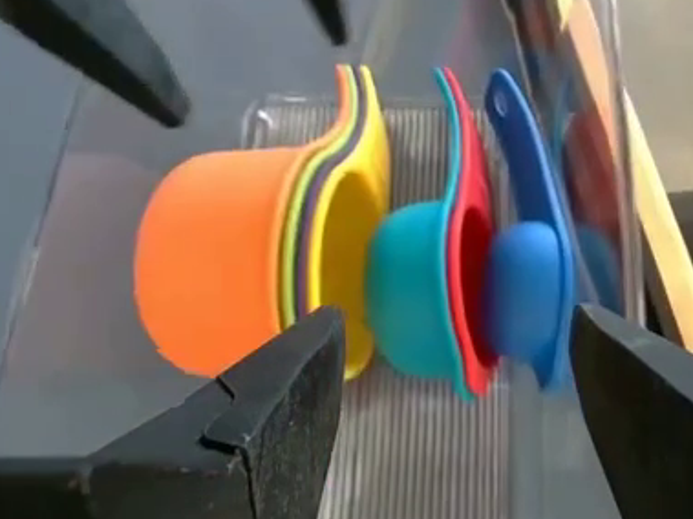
How far do I shift left or right to line up with the light blue cup @ (417, 293) (cm)? Left by 1.1 centimetres.
Report the distance the light blue cup @ (417, 293) lies ahead of the fingertips along the gripper's heading. Measure in cm. About 6.1 centimetres.
